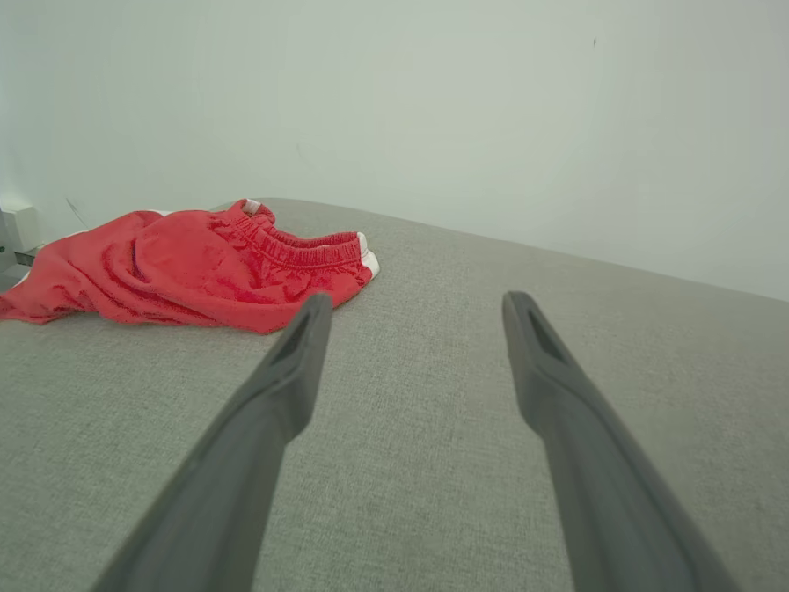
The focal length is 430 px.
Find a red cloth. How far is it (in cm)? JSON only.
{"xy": [187, 267], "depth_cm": 31.0}
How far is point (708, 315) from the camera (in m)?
0.411
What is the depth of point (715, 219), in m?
0.626
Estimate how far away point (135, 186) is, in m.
0.767
